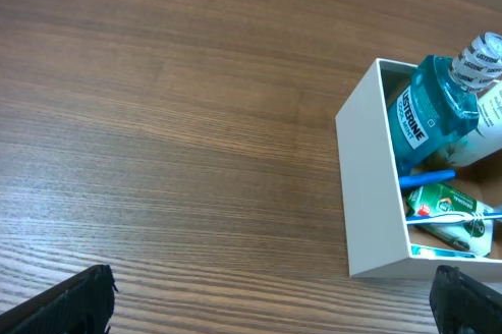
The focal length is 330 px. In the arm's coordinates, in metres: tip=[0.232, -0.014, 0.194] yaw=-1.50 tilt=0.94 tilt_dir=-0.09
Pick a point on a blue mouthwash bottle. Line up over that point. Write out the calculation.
Blue mouthwash bottle: pixel (433, 114)
Spot straight below the gripper: (218, 313)
Gap right in the image ≈ 0.157 m
Gap up in the image ≈ 0.149 m
Image right, in the arm's axes = (cos(yaw), sin(yaw)) = (cos(-1.50), sin(-1.50)) = (0.071, -0.997)
Image up, in the arm's axes = (-sin(yaw), cos(yaw)) = (0.997, 0.071)
Move = gap right × image right + gap up × image up = 0.157 × (0.071, -0.997) + 0.149 × (0.997, 0.071) = (0.160, -0.146) m
New position = tip + move = (0.232, -0.014) + (0.160, -0.146) = (0.392, -0.160) m
Distance to move = √(0.160² + (-0.146)²) = 0.217 m
Lined up before moving (within 0.02 m)? 0.217 ≥ 0.02, so no
